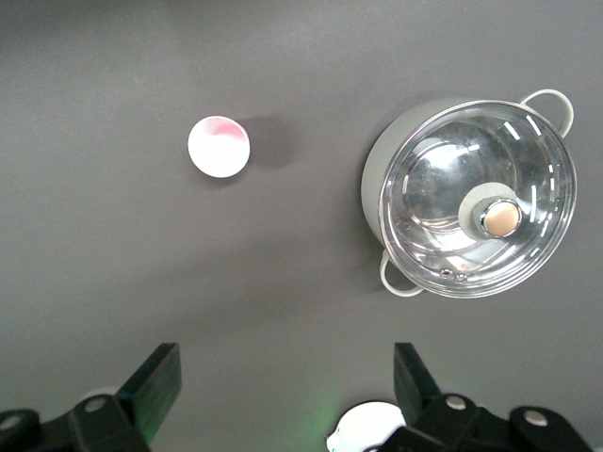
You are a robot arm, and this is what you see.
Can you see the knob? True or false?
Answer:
True
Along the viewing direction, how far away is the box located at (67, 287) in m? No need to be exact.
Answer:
Not found
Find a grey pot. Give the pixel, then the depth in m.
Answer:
(376, 203), 0.47 m
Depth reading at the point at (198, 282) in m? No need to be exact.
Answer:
Approximately 0.60 m
